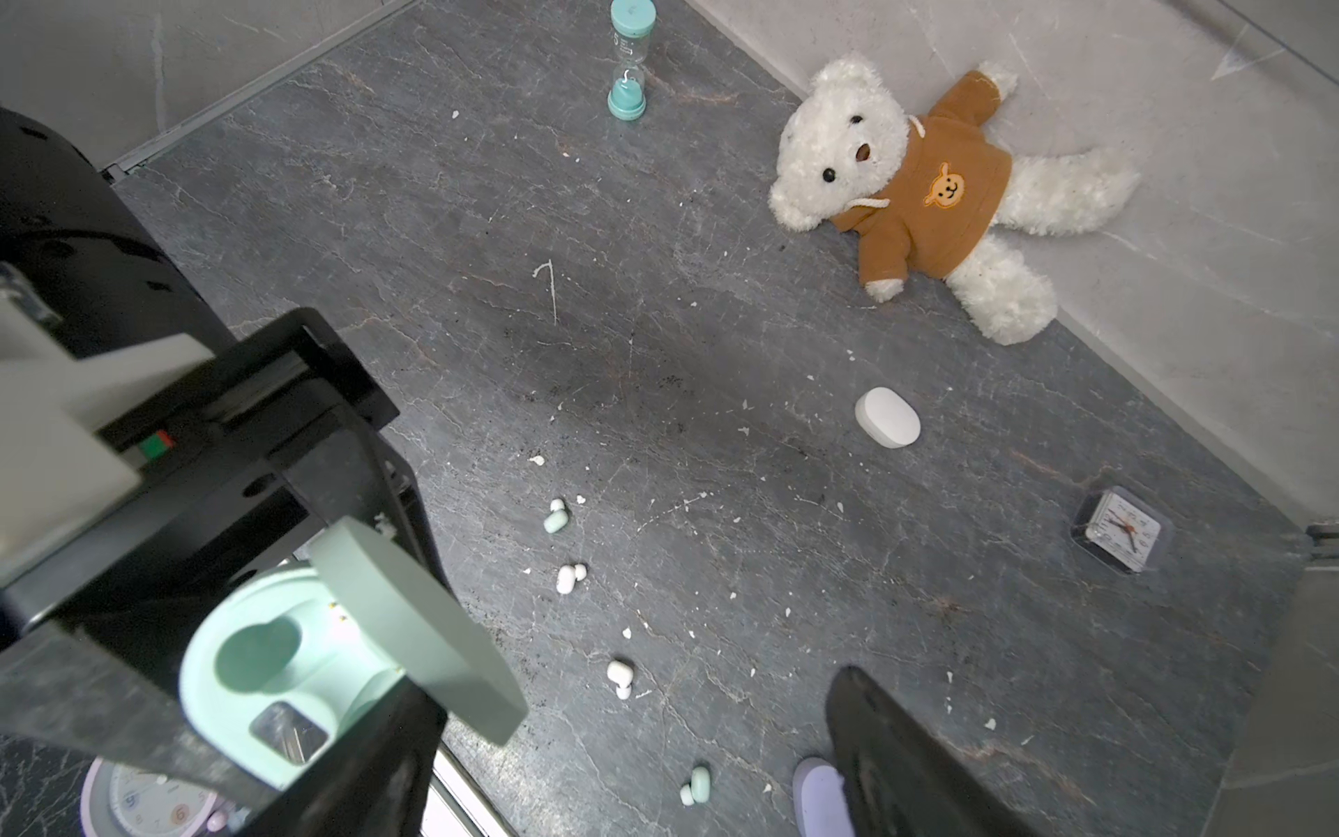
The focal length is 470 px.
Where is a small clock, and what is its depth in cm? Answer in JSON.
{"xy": [1121, 538], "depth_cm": 44.2}
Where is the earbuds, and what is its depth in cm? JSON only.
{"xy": [556, 521], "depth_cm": 40.4}
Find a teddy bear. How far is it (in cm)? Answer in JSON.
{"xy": [929, 197], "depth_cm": 45.3}
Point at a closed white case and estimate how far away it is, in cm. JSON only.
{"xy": [887, 420], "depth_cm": 44.7}
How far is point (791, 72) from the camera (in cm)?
58.7
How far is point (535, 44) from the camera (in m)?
0.561
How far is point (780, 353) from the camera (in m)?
0.482
